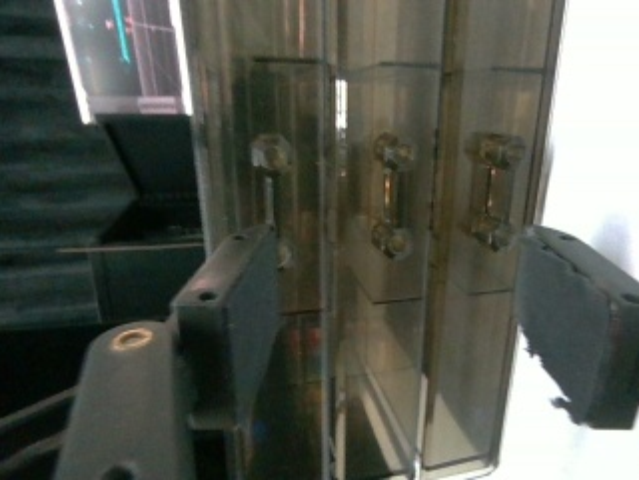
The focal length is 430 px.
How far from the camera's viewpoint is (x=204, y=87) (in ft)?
0.360

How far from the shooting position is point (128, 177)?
159.2 cm

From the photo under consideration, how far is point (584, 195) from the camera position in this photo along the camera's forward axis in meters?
0.115

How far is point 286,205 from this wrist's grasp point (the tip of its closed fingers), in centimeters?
3.4

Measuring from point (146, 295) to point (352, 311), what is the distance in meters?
1.314

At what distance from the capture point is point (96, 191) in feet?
5.767

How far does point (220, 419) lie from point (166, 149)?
163.1 cm

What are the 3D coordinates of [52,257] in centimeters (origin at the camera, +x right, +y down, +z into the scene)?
(-105.9, 6.8, 181.1)

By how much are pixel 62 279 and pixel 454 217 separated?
202.6 cm

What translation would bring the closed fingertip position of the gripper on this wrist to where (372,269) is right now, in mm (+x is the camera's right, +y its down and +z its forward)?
(-4, 2, 21)

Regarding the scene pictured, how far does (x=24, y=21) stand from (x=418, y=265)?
194.2 cm

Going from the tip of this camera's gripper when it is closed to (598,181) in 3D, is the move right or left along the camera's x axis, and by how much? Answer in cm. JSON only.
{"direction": "right", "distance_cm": 5.4}

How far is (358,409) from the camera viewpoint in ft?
0.485

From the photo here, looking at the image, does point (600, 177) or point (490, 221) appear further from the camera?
point (490, 221)

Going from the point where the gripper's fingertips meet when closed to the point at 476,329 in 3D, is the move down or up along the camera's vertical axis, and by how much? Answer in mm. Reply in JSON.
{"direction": "down", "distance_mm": 24}

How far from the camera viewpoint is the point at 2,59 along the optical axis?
5.275 feet

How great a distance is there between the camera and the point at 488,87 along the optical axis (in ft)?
0.394

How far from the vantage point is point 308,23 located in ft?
0.359

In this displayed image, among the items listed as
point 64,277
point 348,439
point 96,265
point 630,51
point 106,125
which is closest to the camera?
point 630,51

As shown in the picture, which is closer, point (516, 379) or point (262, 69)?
point (262, 69)

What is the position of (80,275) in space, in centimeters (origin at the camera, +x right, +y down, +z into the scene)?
(-96.6, 14.3, 183.8)

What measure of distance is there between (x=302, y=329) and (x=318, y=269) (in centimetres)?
1.9

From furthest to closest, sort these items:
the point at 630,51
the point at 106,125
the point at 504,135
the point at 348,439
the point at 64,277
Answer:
the point at 64,277 → the point at 106,125 → the point at 348,439 → the point at 504,135 → the point at 630,51

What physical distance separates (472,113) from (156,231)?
56.61 inches

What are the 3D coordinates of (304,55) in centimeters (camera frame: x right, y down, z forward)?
(-0.4, -4.7, 11.1)

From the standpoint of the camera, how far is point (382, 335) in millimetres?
140

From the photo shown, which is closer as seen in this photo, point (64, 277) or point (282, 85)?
point (282, 85)
